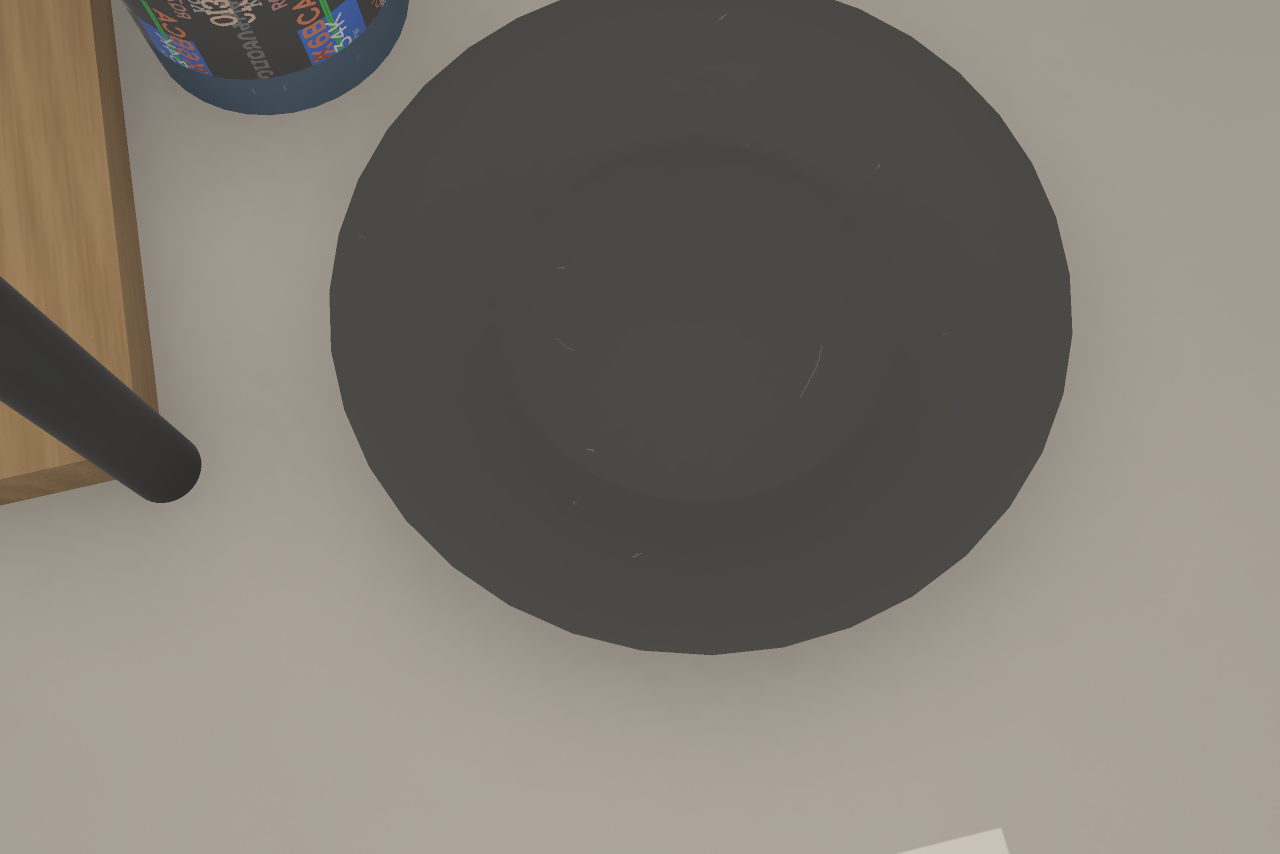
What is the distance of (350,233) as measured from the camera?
0.897 ft

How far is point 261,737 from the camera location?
0.258 m

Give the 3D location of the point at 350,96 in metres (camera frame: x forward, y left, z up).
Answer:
(0.306, 0.071, 0.081)

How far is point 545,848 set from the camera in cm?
25.0

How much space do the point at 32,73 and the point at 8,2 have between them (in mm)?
22

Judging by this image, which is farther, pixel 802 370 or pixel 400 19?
pixel 400 19

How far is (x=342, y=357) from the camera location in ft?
0.866

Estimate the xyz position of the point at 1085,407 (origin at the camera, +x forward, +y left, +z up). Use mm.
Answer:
(278, -99, 4)

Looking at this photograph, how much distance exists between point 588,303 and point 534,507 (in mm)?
51

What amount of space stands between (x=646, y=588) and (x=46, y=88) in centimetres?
18.3

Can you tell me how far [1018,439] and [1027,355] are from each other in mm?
20

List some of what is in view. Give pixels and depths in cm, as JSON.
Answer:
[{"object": "plate", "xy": [700, 318], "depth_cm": 28.2}]

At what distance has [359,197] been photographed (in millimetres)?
276

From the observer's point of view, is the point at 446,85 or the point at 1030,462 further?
the point at 446,85

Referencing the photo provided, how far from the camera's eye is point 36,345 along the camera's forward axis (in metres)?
0.204

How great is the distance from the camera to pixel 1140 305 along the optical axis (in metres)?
0.286

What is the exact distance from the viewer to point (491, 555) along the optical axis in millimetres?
251

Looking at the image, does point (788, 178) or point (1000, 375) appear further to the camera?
point (788, 178)
